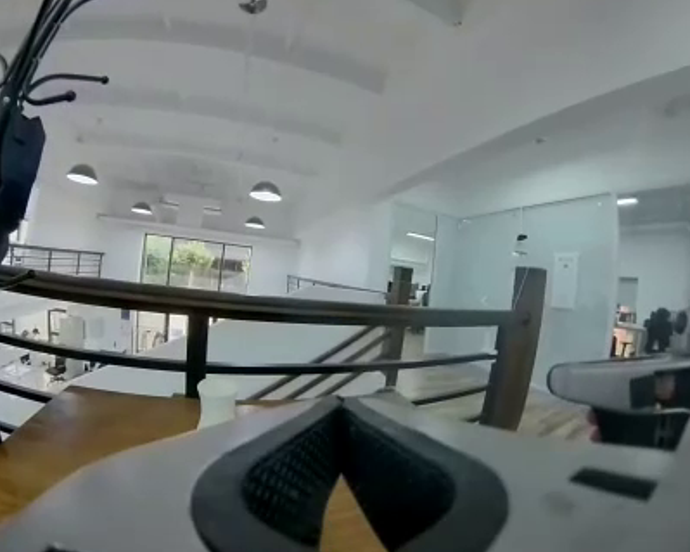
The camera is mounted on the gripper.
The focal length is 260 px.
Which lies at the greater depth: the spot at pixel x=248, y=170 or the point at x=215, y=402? the spot at pixel x=248, y=170
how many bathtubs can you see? none
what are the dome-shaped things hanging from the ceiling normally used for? lighting up the room
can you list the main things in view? there's a dark railing, a wooden surface, a whitish cup-like object, hanging lamps, glass walls and a big window.
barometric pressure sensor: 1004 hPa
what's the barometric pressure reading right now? 1004 hPa
